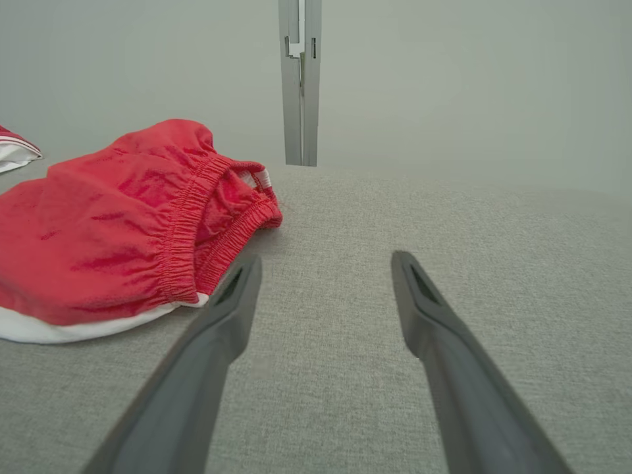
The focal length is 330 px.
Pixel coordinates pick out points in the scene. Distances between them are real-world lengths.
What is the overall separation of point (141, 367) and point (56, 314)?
0.197 ft

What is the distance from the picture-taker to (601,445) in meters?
0.163

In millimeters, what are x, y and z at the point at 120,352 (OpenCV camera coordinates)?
(-120, 71, 197)

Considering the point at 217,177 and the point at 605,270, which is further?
the point at 605,270

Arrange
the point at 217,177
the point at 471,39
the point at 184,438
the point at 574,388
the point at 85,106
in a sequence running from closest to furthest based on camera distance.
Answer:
the point at 184,438
the point at 574,388
the point at 217,177
the point at 471,39
the point at 85,106

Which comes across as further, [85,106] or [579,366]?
[85,106]

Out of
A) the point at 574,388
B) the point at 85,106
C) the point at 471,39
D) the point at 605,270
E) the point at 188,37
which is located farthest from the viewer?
the point at 85,106

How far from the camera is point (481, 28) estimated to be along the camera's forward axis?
0.566 meters

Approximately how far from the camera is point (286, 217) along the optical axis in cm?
32.0

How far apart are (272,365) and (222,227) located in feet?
0.358

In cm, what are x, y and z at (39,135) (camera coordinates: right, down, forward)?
(-71.4, -26.3, 81.2)

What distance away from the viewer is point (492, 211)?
35.1cm

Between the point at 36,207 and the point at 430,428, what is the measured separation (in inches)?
12.08

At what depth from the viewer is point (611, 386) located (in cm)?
18.9

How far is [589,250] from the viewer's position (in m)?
0.300

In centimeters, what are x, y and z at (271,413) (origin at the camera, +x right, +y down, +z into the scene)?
(-2.4, 9.4, 17.3)

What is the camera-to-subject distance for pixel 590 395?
18.4 cm

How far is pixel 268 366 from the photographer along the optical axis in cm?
19.3

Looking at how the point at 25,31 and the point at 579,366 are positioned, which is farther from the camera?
the point at 25,31

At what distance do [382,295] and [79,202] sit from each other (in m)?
0.228

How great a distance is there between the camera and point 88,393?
7.01 inches

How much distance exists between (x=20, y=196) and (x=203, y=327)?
0.266 meters

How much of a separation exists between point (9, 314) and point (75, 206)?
8.3cm
